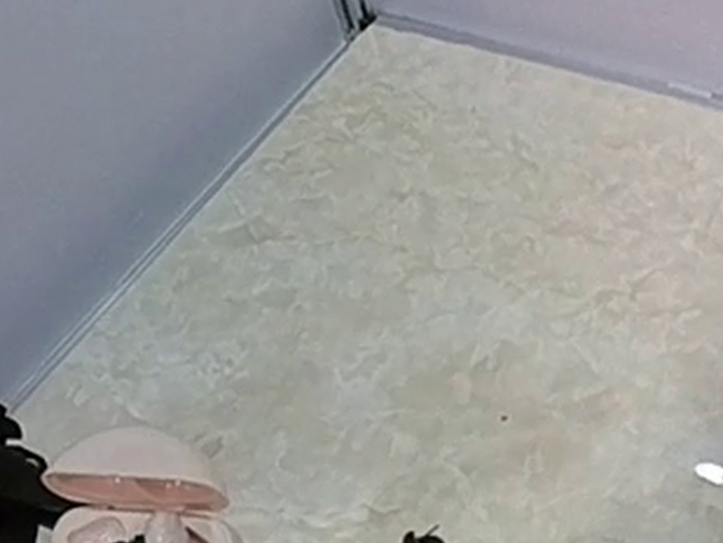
What is the depth value of pixel (200, 328)?
Somewhere near 65.3 cm.

Where along the depth axis is pixel (721, 331), counting from the camera?
The depth is 53.9 cm.

Which one is deeper in the image, pixel (272, 335) or pixel (342, 104)?
Looks like pixel (342, 104).

Tell me if pixel (455, 277) is nearer to the camera than 100 cm.
yes

In this picture, how far from the camera is pixel (576, 17)?
Around 70.8 cm.

camera to pixel (562, 190) distance pls
It's 65.0 cm away.

How much distance lies between pixel (576, 17) and pixel (721, 331), point to point?
Looks like 33.1 cm.

